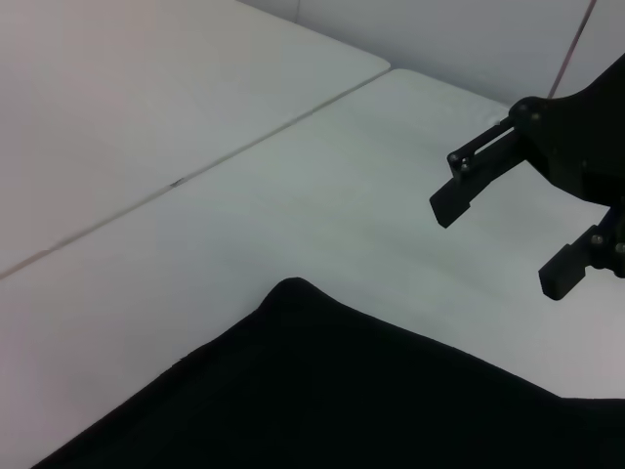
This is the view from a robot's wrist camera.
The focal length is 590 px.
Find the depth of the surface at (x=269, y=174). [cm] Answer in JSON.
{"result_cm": 50.6}
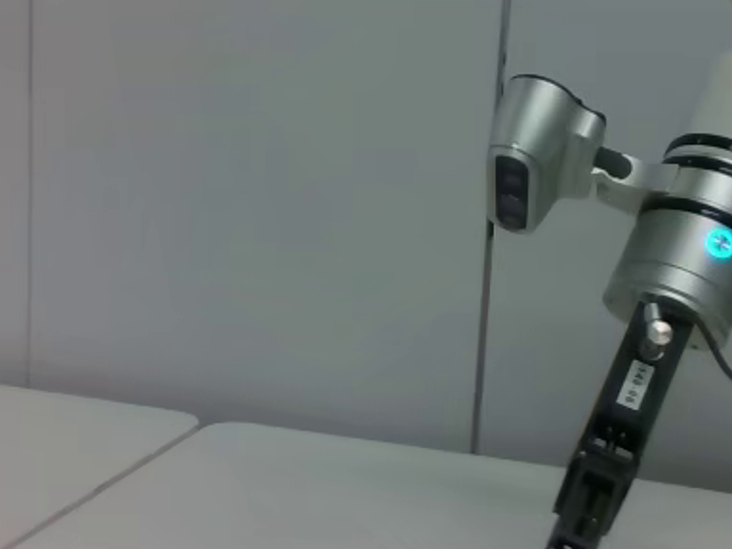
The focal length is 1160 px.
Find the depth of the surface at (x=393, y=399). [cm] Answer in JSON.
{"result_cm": 86.2}
